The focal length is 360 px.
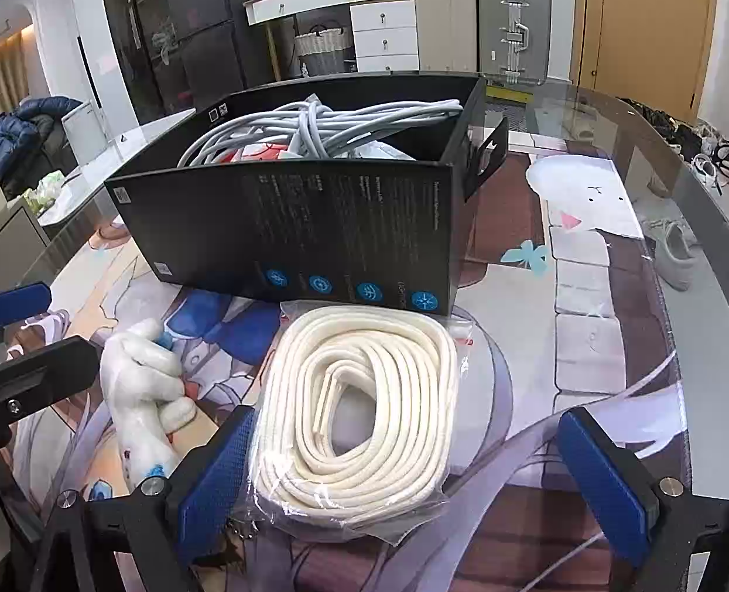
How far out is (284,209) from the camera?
0.397 ft

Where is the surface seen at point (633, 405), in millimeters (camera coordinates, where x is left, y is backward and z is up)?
(-101, -103, -41)

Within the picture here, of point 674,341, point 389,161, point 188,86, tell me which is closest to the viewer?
point 389,161

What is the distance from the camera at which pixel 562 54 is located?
5.103 ft

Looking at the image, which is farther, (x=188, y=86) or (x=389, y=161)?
(x=188, y=86)

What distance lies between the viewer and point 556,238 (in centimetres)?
17.2

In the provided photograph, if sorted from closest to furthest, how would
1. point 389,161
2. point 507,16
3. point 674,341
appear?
point 389,161 < point 674,341 < point 507,16

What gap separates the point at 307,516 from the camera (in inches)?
3.29

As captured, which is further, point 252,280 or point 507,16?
point 507,16

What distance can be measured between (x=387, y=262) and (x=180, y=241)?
0.344 feet

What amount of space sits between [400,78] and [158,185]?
13.6 cm

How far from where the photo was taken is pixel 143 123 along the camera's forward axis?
2.40 m

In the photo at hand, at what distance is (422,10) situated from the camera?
132.9 cm

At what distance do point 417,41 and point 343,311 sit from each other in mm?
1878

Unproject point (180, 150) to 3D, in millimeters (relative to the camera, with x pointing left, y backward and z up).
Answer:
(117, -189, 90)

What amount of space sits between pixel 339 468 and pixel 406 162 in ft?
0.28

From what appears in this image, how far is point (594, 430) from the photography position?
0.08 meters

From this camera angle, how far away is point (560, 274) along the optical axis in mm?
154

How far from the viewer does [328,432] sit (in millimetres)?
106

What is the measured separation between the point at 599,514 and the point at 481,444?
0.05 meters

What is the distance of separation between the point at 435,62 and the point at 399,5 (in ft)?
1.22

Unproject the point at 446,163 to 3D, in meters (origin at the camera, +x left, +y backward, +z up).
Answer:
(-0.021, -0.090, 0.035)

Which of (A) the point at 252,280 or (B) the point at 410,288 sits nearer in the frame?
(B) the point at 410,288
